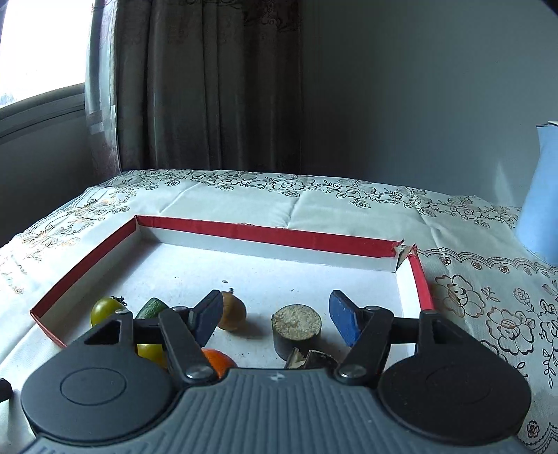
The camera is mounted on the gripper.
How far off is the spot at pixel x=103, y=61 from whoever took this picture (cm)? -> It's 48.5 centimetres away.
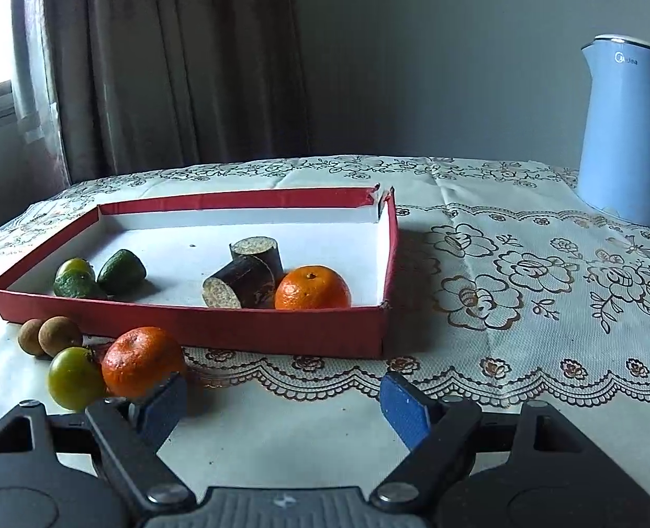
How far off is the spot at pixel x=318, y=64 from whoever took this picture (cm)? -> It's 118.4 centimetres away.
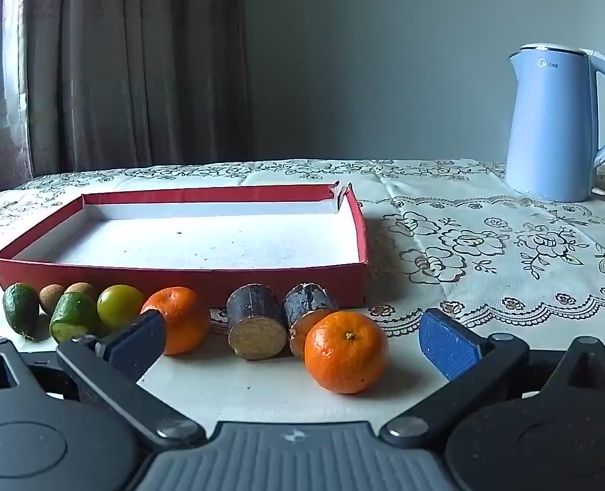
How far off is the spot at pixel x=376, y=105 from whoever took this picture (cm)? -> It's 116.4 centimetres away.
